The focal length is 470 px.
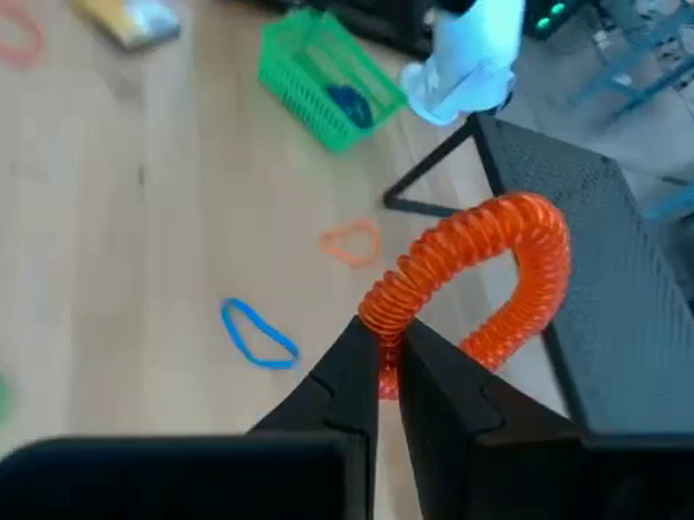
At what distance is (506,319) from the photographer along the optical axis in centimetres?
10.6

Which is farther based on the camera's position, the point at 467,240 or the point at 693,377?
the point at 693,377

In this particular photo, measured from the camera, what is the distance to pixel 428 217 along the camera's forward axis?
56.1 cm

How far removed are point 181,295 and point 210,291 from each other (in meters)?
0.023

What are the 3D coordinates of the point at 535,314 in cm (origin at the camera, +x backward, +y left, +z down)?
(-10.4, -4.2, 1.2)

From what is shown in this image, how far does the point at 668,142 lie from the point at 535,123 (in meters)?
1.813

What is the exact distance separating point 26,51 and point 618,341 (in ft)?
1.768

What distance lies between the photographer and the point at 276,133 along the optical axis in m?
0.493

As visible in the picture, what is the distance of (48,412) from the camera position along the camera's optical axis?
0.956 ft

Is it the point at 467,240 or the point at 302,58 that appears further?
the point at 302,58

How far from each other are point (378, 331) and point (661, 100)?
507.0 cm

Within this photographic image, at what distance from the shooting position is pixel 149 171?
39.8cm

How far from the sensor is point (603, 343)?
361 mm

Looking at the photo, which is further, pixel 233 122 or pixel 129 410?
pixel 233 122

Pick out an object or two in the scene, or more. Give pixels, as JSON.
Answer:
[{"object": "green basket", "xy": [327, 78]}]

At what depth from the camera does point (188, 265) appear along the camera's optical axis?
1.248ft

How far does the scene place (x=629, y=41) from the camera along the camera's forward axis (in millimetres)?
2977

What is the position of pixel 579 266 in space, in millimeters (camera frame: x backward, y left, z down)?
(-391, -193, 5)
